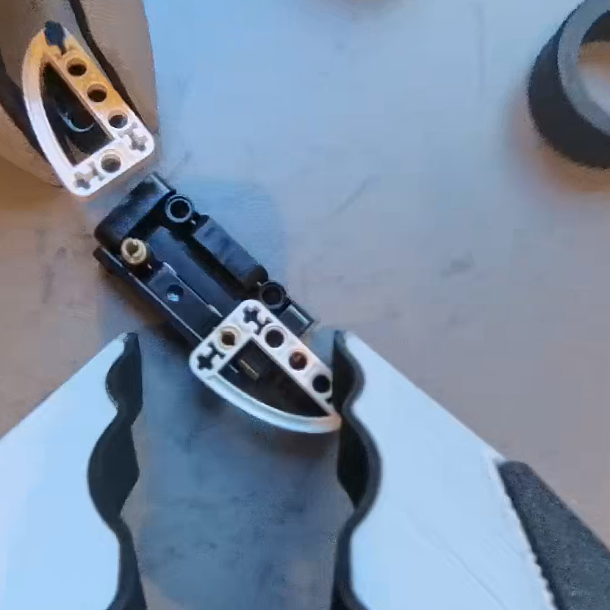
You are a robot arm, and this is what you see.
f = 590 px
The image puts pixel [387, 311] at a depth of 0.163 m.
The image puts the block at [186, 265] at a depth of 0.155 m.
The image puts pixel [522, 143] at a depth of 0.177 m.
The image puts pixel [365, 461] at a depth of 0.100 m.
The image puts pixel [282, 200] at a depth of 0.166 m.
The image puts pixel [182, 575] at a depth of 0.140 m.
